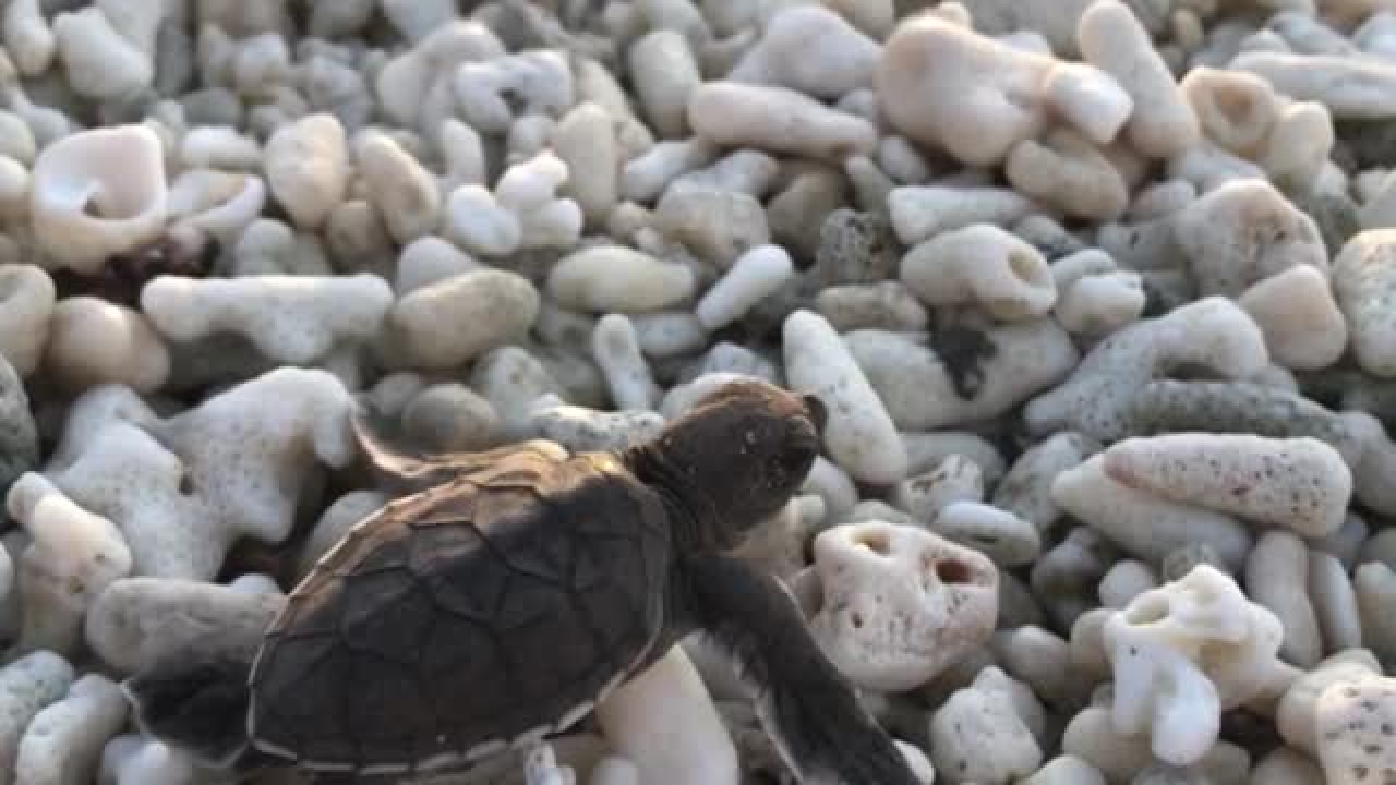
Which is physically bigger? the gray pebble at pixel 175,622 or the turtle shell
=> turtle shell
In the real world, how wide is the white coral fragment at pixel 203,465 in cm?
=> 1.8
Which of the white coral fragment at pixel 203,465 or the turtle shell is the shorter distance from the camera?
=> turtle shell
Estimate how far from the lens the gray pebble at pixel 175,622 is. [cm]
=> 29.8
